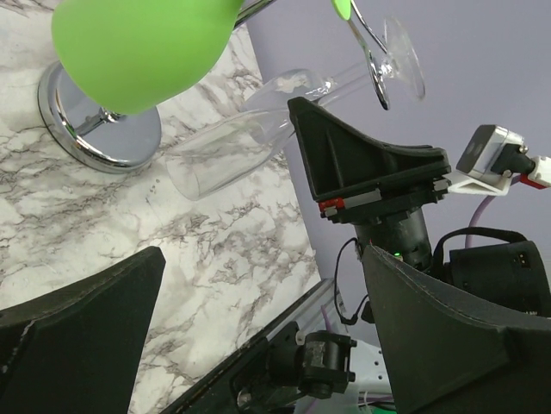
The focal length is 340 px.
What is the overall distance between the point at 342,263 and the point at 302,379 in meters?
0.36

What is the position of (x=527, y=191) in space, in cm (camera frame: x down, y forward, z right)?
(-3.6, 59.0, 44.0)

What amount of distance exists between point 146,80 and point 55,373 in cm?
18.3

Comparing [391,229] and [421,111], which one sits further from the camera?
[421,111]

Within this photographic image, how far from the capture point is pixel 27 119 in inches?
13.65

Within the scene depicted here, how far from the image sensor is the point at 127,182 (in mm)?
427

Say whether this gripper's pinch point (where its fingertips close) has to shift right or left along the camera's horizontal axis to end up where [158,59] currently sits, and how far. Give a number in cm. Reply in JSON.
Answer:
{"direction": "left", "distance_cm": 6.4}

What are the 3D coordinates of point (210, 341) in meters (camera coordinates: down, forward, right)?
(0.184, 0.478, -0.097)

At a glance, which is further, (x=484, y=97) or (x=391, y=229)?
(x=484, y=97)

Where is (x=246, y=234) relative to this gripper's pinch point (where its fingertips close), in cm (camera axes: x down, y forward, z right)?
(2.2, 45.1, -4.9)

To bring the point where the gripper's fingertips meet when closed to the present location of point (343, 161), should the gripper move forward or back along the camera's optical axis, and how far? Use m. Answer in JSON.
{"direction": "forward", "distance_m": 0.110}

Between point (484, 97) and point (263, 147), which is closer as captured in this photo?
point (263, 147)

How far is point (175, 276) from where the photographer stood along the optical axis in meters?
0.46

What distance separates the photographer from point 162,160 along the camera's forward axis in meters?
0.48

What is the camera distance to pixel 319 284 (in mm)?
786

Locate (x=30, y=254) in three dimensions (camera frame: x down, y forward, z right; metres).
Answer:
(0.041, 0.321, -0.239)

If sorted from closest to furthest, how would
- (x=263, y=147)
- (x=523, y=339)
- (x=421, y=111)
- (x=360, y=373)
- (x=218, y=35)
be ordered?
(x=523, y=339), (x=218, y=35), (x=263, y=147), (x=360, y=373), (x=421, y=111)

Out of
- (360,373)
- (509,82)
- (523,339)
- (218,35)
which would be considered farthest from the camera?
(509,82)

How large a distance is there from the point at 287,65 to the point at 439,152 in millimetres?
624

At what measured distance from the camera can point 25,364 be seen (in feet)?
0.22

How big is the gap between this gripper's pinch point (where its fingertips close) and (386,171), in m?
0.14

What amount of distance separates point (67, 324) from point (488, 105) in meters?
0.70

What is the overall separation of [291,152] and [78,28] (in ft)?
2.00

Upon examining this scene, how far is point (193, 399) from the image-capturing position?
0.43 m

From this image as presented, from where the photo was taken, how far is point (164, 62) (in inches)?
7.96

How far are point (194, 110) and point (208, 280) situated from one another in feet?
0.92

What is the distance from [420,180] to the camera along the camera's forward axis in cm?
24.1
